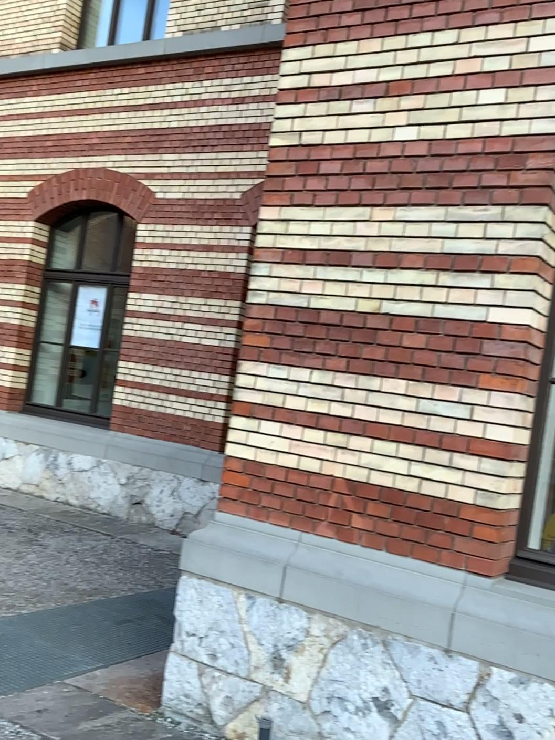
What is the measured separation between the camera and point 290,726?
146 inches

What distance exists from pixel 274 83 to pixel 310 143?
0.42 m

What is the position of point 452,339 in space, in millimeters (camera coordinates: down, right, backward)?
(-130, 754, -3582)

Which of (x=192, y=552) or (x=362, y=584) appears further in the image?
(x=192, y=552)

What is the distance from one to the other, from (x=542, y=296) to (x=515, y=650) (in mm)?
1427

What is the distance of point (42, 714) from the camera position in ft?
12.7

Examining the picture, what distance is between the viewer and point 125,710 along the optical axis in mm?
3990

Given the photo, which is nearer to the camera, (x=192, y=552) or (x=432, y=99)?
(x=432, y=99)

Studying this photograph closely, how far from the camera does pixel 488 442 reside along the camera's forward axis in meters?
3.47

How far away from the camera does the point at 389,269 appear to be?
378 centimetres

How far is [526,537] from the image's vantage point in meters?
3.53

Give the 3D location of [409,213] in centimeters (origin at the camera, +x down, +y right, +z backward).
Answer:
(-70, 59, -375)

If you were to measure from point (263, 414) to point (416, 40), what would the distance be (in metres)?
1.87

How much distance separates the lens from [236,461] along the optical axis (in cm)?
414

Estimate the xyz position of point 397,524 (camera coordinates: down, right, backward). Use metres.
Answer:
(0.68, 0.53, -3.64)

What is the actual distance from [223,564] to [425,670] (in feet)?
3.57

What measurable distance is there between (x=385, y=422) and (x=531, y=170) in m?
1.24

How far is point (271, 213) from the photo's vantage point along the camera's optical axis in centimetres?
422

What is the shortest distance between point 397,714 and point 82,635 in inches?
90.1

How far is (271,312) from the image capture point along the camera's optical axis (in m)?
4.14
